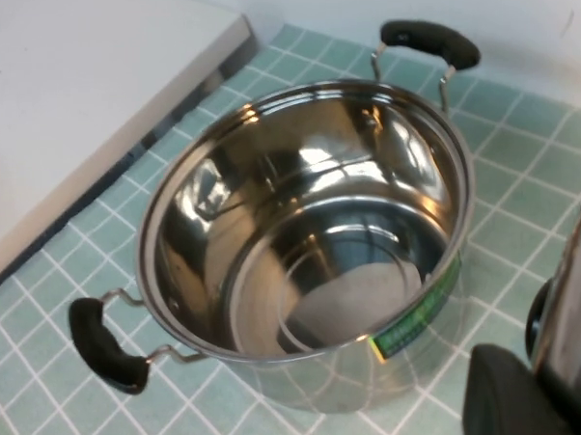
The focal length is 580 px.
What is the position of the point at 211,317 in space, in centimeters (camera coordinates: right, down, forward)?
(-6.2, 7.9, 45.7)

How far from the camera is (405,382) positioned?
1.286 feet

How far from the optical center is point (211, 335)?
1.457 feet

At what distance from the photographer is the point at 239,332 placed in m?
0.466

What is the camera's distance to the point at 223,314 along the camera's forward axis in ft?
1.543

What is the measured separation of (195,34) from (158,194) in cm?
39.5

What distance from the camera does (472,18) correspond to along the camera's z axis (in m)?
0.559

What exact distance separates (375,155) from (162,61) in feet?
1.259

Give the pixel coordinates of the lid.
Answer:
[579,275]

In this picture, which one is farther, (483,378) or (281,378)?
(281,378)

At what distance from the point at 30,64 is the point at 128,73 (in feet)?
0.635

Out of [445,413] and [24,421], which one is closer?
[445,413]

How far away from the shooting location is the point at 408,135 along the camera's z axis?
44.1 centimetres

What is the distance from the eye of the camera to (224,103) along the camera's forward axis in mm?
654

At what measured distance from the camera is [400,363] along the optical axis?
0.363 m

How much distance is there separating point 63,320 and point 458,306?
0.361m

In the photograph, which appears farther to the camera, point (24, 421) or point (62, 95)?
point (62, 95)

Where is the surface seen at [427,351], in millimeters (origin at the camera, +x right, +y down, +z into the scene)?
(88, 87, 379)
